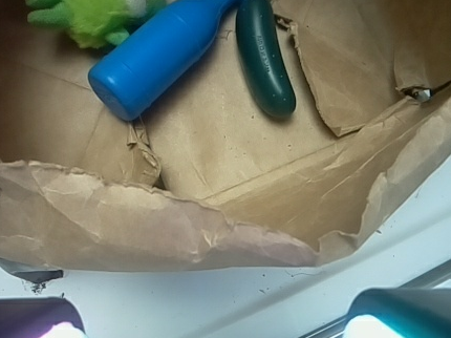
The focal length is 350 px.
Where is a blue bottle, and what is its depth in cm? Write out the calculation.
Location: (163, 47)
Edges: (153, 16), (195, 64)
Span in the image = sqrt((195 - 153)^2 + (64 - 16)^2) = 64 px
Real span ≈ 3.3 cm
Depth = focal length * real span / span in the image = 350 * 3.3 / 64 = 18.0 cm
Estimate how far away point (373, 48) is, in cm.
20.9
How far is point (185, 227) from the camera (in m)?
0.08
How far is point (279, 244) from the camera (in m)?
0.07
